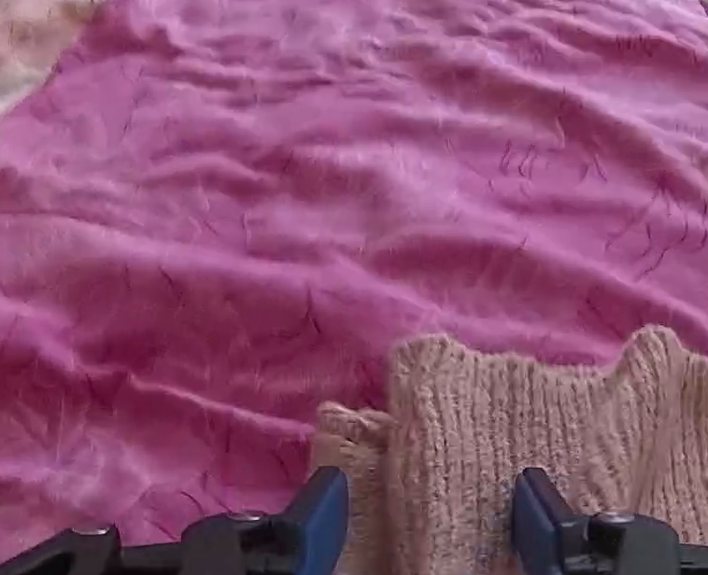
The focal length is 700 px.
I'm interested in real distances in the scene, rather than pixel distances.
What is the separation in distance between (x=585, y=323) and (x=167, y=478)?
143mm

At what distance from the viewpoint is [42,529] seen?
179mm

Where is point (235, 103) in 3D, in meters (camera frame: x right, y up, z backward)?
(-0.061, 0.094, -0.347)

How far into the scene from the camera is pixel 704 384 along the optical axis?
0.634ft

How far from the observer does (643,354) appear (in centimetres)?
18.1

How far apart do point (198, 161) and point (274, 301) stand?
0.11 meters

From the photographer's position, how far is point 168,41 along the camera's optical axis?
0.40 meters

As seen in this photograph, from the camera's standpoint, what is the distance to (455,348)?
18.4 cm

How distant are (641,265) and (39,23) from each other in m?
0.40

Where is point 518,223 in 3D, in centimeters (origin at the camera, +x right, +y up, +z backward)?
(6.3, 2.5, -26.5)

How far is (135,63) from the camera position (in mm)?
388

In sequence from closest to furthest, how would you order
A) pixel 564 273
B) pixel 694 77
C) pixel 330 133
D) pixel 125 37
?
pixel 564 273, pixel 330 133, pixel 694 77, pixel 125 37

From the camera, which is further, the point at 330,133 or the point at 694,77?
the point at 694,77

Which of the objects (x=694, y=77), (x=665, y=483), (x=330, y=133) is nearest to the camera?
(x=665, y=483)

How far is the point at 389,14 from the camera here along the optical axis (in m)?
0.42

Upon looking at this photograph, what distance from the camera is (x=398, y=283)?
242 millimetres

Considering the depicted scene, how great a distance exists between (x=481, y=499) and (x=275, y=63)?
0.974 feet

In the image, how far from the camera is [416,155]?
0.992 feet

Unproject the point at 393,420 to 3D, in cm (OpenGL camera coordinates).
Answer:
(1.0, -3.4, -17.6)

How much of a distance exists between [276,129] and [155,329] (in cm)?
13.0

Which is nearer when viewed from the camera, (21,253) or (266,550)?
(266,550)

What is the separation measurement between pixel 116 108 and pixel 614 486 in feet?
1.02

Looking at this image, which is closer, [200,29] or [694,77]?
[694,77]
